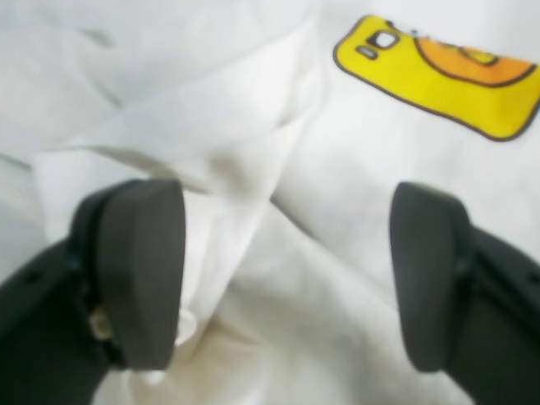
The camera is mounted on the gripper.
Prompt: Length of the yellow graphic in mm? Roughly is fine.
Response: 82mm

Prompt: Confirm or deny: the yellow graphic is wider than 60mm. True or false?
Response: false

